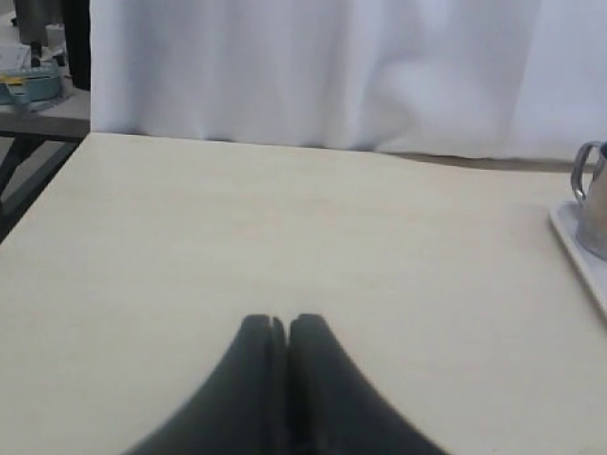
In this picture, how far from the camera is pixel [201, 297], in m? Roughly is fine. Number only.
0.48
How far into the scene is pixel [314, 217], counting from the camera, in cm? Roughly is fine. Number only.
58
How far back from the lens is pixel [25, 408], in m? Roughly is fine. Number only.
0.38
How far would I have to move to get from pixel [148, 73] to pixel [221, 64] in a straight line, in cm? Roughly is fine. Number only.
8
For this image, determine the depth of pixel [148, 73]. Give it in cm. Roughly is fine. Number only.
68
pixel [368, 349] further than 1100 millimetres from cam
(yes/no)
No
